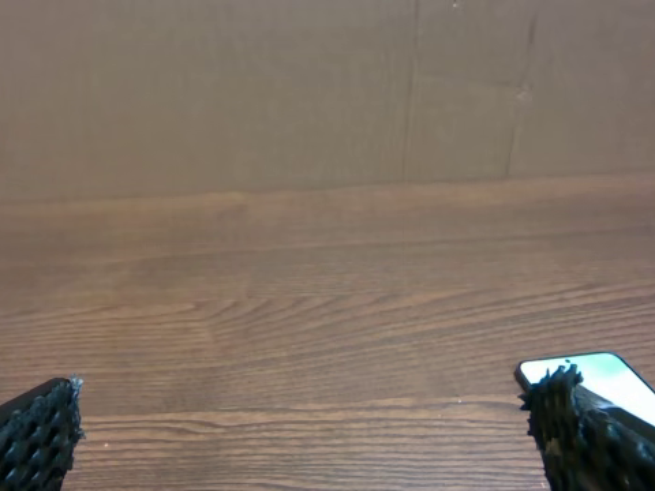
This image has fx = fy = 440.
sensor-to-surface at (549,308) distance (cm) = 38.7
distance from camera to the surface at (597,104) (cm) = 60.4
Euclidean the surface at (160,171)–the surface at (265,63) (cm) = 19.9
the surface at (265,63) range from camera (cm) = 53.7
